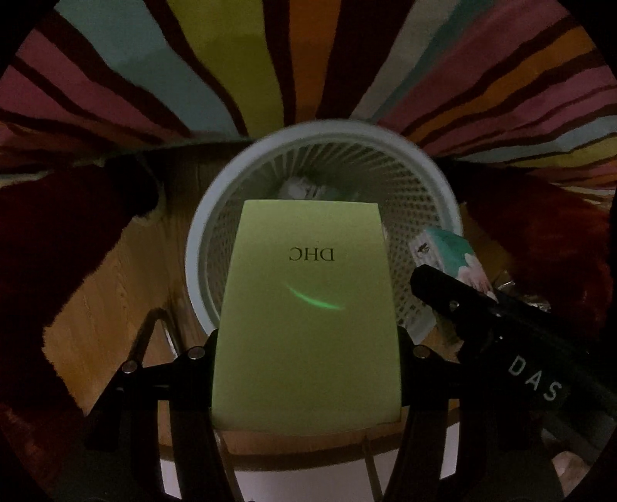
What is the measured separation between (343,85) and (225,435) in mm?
766

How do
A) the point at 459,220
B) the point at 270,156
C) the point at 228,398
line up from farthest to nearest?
the point at 459,220, the point at 270,156, the point at 228,398

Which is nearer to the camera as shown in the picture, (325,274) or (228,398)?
(228,398)

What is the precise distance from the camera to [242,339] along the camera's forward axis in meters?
0.077

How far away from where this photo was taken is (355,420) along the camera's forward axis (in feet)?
0.202

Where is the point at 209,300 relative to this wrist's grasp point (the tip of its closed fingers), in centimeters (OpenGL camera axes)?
(-8.2, -0.5, -5.2)

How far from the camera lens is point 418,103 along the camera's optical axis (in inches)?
4.37

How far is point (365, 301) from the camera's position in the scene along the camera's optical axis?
8.5 cm

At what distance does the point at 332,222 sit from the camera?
103 millimetres

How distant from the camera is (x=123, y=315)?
404mm

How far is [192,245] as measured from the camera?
6.18 inches

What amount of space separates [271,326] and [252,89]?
118 millimetres

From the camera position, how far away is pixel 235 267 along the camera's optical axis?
92 millimetres

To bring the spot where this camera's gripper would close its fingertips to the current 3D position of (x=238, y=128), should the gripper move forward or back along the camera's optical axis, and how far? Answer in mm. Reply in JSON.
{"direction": "forward", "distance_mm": 36}

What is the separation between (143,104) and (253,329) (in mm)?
136

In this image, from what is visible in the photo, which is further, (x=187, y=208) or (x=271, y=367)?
(x=187, y=208)

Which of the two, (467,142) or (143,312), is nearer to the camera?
(467,142)

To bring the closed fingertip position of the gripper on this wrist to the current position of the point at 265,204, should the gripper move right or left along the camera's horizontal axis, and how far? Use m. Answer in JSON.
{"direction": "left", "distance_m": 0.019}

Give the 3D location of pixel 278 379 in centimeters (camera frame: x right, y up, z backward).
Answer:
(-1.0, -4.2, -7.0)

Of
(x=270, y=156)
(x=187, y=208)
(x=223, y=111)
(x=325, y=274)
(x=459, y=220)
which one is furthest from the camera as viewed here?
(x=187, y=208)

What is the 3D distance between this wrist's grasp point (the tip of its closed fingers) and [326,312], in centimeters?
5.0

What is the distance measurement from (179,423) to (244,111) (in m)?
0.167

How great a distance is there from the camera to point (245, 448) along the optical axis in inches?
20.66

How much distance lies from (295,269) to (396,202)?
19.7 centimetres

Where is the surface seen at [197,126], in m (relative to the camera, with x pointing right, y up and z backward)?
(-0.085, 0.096, -0.150)

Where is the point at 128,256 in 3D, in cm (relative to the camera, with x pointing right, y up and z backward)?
(-36.0, -1.0, -37.7)

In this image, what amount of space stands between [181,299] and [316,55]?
0.456 meters
